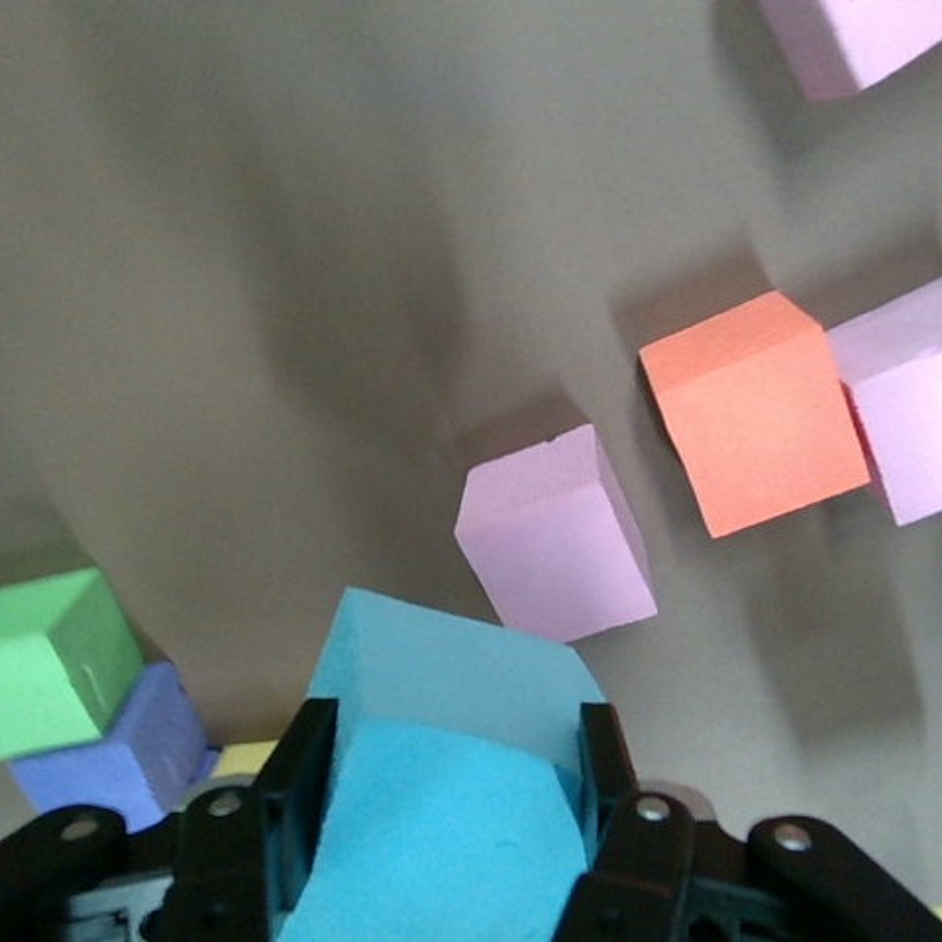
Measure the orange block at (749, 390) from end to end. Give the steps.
Physical span ≈ 8.2 cm
Endpoints: (719, 315), (796, 508)
Span in pixels = √((796 - 719)² + (508 - 315)²) = 208 px
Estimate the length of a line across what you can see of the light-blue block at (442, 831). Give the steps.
Physical span ≈ 4.6 cm
Endpoints: (322, 831), (577, 831)
Span in pixels = 577 - 322 = 255 px
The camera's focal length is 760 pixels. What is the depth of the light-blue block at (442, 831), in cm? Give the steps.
Distance from the camera = focal length · physical span / span in pixels = 760 · 4.6 / 255 = 13.7 cm
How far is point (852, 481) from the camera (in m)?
0.271
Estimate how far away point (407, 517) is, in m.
0.355
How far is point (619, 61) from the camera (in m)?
0.274
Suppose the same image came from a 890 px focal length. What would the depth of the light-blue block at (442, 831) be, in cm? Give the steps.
Distance from the camera = focal length · physical span / span in pixels = 890 · 4.6 / 255 = 16.1 cm
